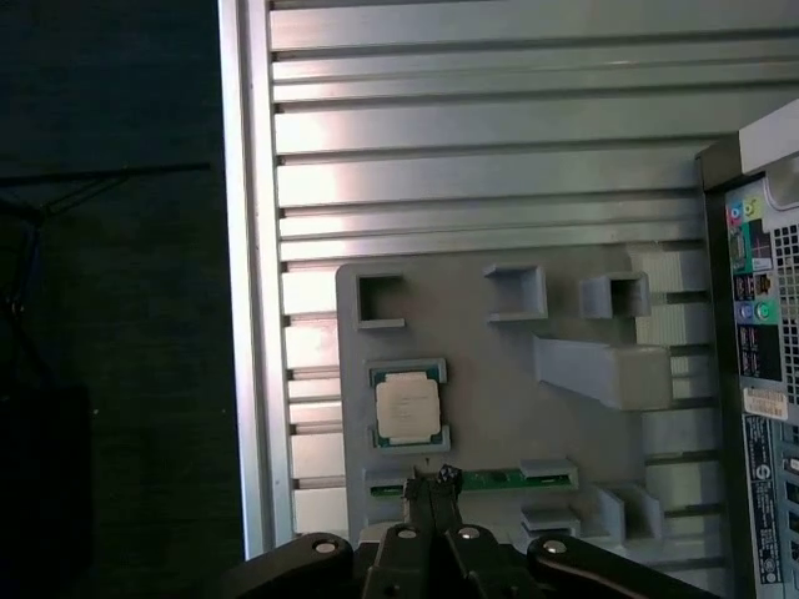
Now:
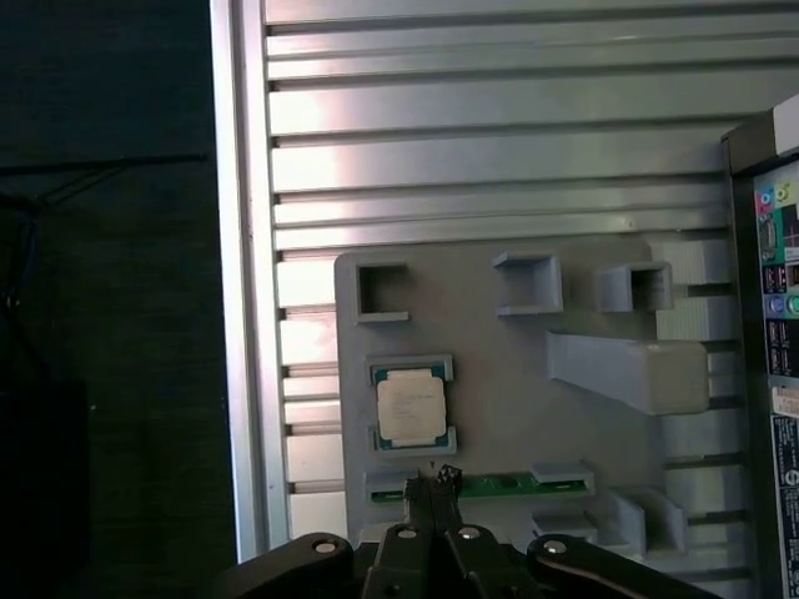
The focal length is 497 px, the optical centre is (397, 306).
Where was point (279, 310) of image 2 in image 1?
[283, 317]
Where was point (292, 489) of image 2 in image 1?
[297, 485]
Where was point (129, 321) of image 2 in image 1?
[131, 327]
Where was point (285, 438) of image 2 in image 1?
[289, 437]
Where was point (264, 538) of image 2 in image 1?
[270, 532]
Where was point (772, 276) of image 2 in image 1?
[742, 284]
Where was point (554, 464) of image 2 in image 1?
[542, 461]
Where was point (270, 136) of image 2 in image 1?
[275, 155]
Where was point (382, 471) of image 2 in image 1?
[381, 467]
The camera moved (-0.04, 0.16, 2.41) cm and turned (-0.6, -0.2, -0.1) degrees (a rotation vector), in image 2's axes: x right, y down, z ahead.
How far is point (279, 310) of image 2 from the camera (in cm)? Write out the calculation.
In image 1: (283, 317)
Lens distortion: small
With the camera's turn undone = (283, 317) rotated by (0.6, 0.2, 0.1) degrees = (285, 312)
Shift in x = 285 - 279 = 6 px, too small to triangulate
Depth ≈ 34.4 cm
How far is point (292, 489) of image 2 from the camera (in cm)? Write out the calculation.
In image 1: (297, 485)
Lens distortion: small
With the camera's turn undone = (297, 485) rotated by (0.6, 0.2, 0.1) degrees = (299, 479)
Shift in y = 479 - 489 = -10 px
Pixels from centre = 479 - 306 = 173 px
Depth = (focal length * move down - pixels from centre * move ahead) / shift = (497 * 0.16 - 173 * 2.41) / (-10) = (79.52 - 416.93) / (-10) = -337.41 / (-10) = 33.7 cm
